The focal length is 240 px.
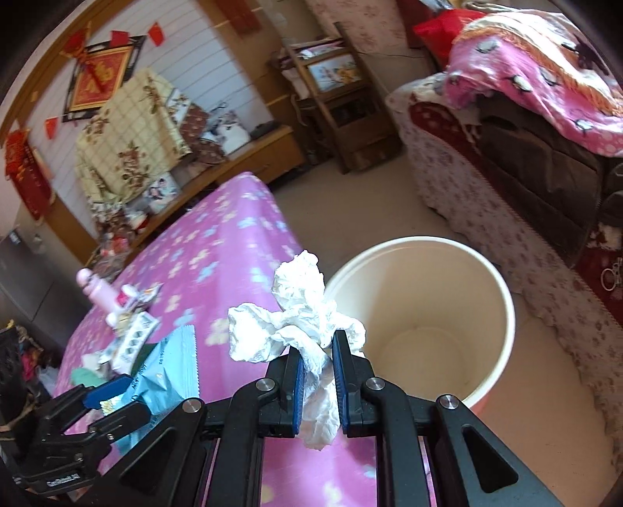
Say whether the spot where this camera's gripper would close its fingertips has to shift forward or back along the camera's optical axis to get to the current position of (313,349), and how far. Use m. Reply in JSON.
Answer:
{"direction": "back", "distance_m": 0.019}

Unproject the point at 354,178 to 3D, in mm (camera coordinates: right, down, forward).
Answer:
(234, -571, 1291)

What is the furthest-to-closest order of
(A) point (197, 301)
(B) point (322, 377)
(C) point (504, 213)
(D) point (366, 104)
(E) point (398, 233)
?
(D) point (366, 104), (E) point (398, 233), (C) point (504, 213), (A) point (197, 301), (B) point (322, 377)

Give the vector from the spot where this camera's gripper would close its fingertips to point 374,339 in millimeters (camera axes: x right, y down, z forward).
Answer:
(123, 92, 343)

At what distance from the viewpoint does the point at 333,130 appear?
3.657ft

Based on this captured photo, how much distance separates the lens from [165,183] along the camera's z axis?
1.350 meters

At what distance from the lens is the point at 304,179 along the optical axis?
5.146 ft

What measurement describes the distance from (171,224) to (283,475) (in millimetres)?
1701

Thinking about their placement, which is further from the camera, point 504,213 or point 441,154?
point 441,154

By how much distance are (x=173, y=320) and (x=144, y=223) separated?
58.08 inches

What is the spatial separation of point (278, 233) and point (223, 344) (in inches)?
13.91

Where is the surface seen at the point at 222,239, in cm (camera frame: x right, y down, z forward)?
(-17.5, -7.2, 43.2)

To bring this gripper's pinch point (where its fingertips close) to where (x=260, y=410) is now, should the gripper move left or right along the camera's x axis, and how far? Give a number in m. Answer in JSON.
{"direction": "left", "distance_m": 0.019}

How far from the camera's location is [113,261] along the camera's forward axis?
1.258m

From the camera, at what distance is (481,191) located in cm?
44.3

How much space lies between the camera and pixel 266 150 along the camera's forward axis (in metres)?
1.282

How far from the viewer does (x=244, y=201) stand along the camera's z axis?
20.44 inches

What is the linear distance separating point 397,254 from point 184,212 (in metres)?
1.536

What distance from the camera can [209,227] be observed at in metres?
0.516

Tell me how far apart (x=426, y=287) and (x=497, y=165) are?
0.875 feet

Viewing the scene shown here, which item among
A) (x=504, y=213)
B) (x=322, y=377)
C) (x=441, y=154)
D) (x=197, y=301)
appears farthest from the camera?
(x=441, y=154)

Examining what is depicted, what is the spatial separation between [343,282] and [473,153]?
0.406 meters

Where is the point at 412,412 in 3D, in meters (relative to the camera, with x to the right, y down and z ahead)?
(0.032, 0.044, 0.065)

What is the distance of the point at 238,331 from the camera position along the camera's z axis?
104mm

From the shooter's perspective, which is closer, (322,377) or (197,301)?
(322,377)

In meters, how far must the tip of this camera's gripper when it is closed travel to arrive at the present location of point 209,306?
0.233

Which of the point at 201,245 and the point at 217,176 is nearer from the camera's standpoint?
the point at 201,245
